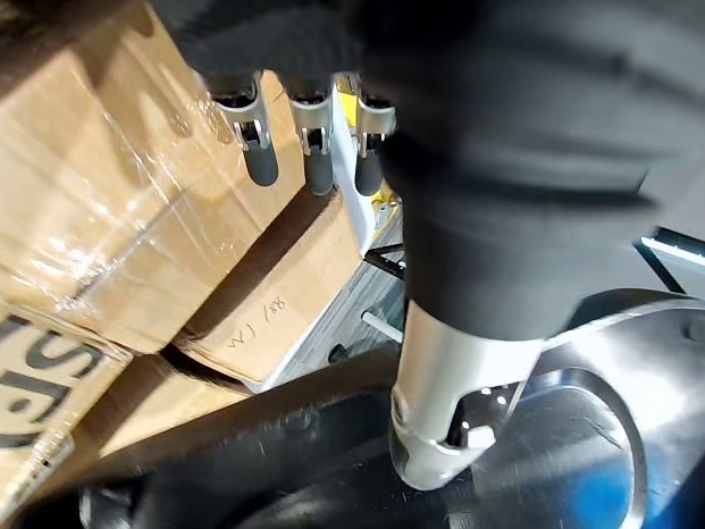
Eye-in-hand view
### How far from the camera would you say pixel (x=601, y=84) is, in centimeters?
4.8 centimeters

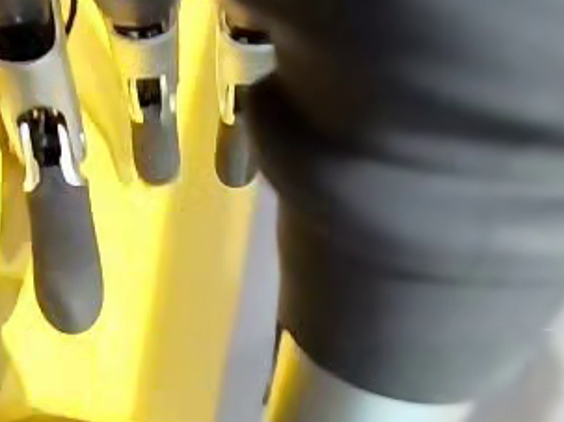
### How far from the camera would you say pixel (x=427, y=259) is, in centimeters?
5.5 centimeters

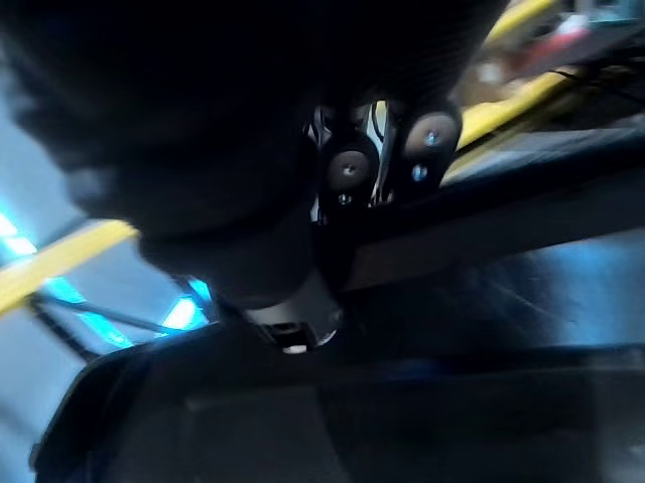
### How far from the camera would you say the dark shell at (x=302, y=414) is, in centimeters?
12.1 centimeters

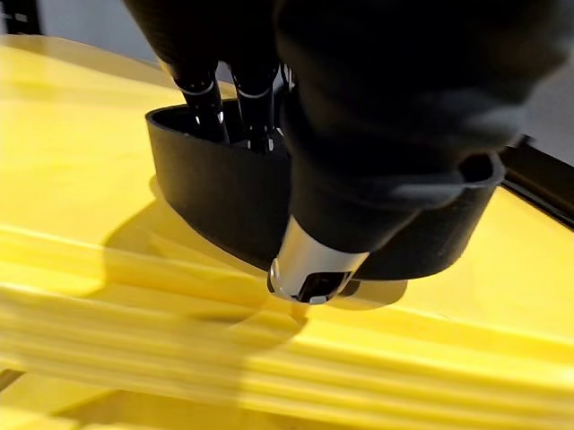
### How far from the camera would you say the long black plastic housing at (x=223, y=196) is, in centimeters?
10.8 centimeters

